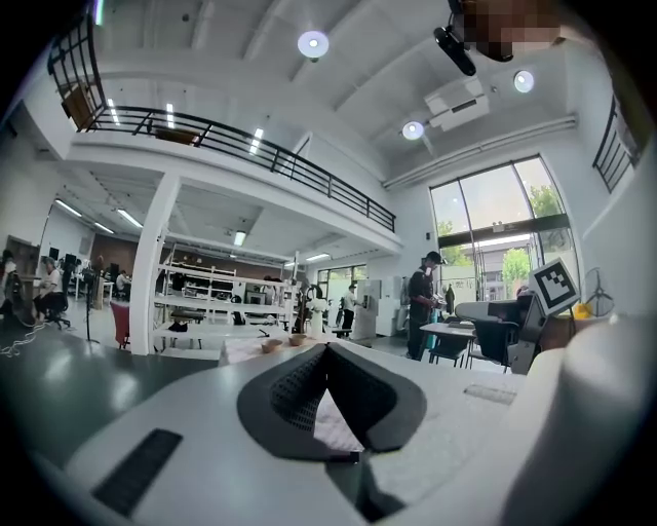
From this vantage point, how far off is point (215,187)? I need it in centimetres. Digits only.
181
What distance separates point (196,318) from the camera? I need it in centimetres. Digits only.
223
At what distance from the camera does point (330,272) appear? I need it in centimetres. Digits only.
650
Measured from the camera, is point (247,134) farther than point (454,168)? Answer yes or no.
No
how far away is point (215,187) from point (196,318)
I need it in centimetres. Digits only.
224
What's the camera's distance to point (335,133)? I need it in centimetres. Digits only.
350
